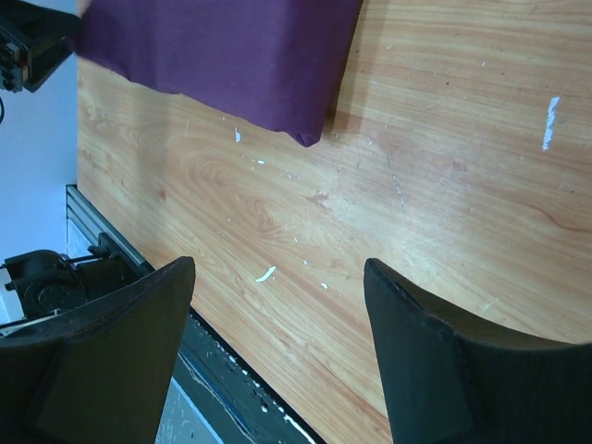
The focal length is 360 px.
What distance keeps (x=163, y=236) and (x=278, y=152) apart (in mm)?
250

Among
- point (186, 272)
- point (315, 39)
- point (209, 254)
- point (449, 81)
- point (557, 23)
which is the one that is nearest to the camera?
point (186, 272)

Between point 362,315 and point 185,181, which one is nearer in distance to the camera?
point 362,315

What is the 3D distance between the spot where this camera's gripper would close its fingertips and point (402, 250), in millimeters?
125

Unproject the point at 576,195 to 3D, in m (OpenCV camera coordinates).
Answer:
(0.139, -0.012, 0.175)

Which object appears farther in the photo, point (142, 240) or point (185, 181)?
point (142, 240)

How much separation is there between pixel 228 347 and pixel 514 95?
36.2cm

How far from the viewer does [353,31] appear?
24.8cm

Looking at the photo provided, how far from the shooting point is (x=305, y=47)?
0.769ft

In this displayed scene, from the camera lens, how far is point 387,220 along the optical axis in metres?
0.250

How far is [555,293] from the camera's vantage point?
18.6cm

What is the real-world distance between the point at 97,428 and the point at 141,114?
47.7 cm

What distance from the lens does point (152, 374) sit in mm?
106

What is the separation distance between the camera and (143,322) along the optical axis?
100 millimetres

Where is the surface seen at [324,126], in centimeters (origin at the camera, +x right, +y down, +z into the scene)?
(2.4, -7.2, 27.7)

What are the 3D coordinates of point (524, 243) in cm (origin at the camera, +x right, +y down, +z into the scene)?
(12.5, 1.3, 19.3)

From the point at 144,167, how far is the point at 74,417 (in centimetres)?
47.2

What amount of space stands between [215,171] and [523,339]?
1.135 ft

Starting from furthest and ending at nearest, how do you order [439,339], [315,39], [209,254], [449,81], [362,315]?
[209,254] → [362,315] → [315,39] → [449,81] → [439,339]

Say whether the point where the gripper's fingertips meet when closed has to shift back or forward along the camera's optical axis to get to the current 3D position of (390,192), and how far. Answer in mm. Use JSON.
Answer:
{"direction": "forward", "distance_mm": 96}

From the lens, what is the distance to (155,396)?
0.110 m

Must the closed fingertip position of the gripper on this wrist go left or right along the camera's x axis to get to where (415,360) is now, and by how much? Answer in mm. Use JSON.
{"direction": "right", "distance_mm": 37}

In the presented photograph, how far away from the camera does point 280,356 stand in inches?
13.60

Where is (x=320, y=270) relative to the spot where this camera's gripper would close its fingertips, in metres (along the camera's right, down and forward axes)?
(0.029, 0.022, 0.148)

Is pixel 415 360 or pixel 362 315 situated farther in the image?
pixel 362 315

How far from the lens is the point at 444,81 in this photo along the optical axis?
0.694 ft

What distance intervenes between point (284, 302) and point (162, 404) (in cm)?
22.0
